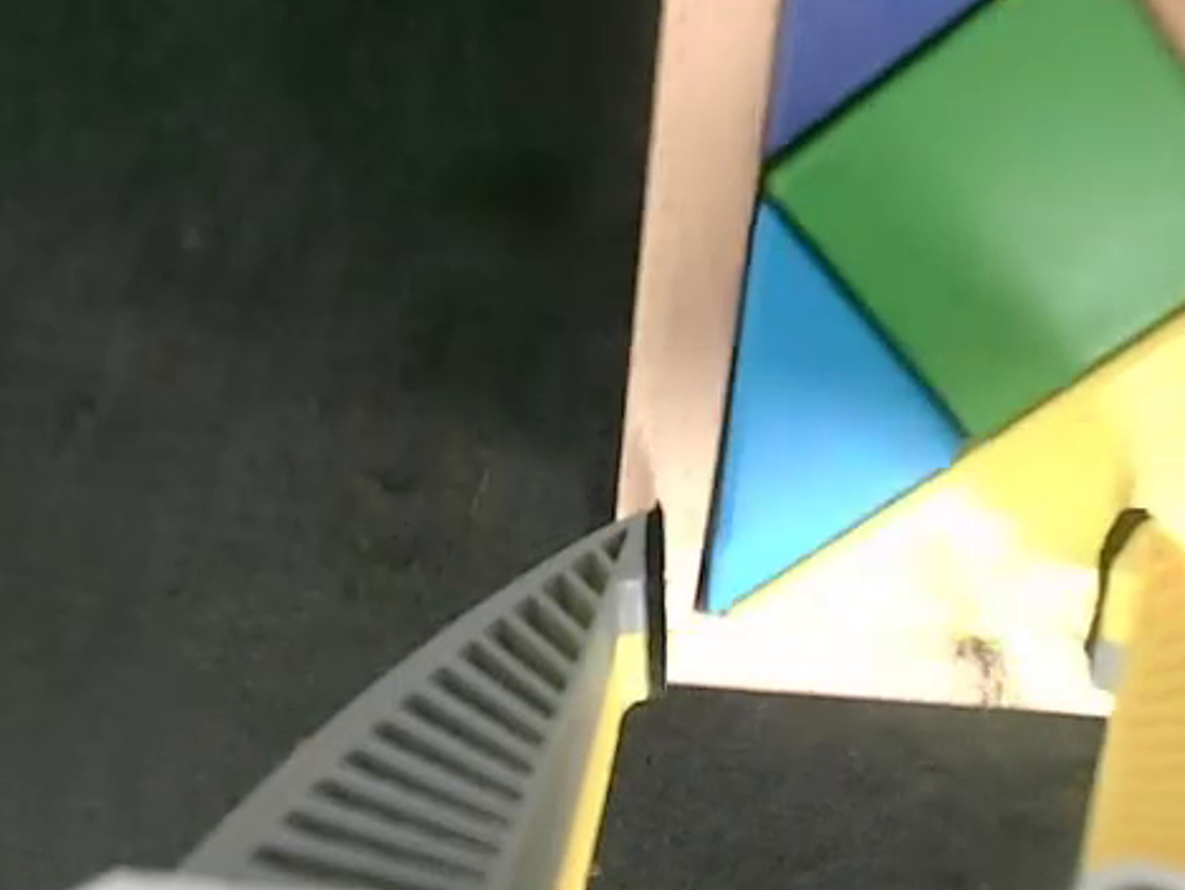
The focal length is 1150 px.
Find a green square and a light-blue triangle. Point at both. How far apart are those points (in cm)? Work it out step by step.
Green square: at (1027, 211), depth ≈ 10.6 cm
Light-blue triangle: at (812, 400), depth ≈ 11.6 cm
Offset across the image ≈ 2.6 cm
Depth offset = 11.6 - 10.6 = 1.0 cm
Straight-line distance = √(offset across the image² + depth offset²) = √(2.6² + 1.0²) = 2.8 cm
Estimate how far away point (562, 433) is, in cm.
12.4
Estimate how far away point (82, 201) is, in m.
0.11
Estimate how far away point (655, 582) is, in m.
0.12
